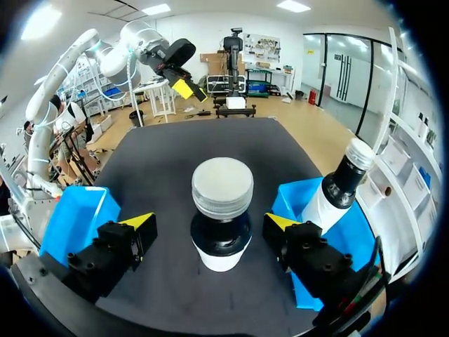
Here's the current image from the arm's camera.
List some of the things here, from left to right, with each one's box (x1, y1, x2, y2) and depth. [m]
white storage bin: [88, 124, 102, 144], 2.123 m
white storage bin: [100, 115, 112, 133], 2.419 m
blue plastic bin: [103, 88, 121, 97], 3.150 m
black trash can: [129, 110, 145, 127], 2.145 m
black and white bottle: [191, 158, 253, 272], 0.102 m
cardboard box: [200, 53, 245, 76], 3.084 m
white pegboard: [243, 32, 281, 63], 3.090 m
cardboard box: [256, 62, 271, 69], 3.343 m
black trash can: [295, 91, 304, 100], 3.411 m
red fire extinguisher: [308, 89, 317, 105], 3.212 m

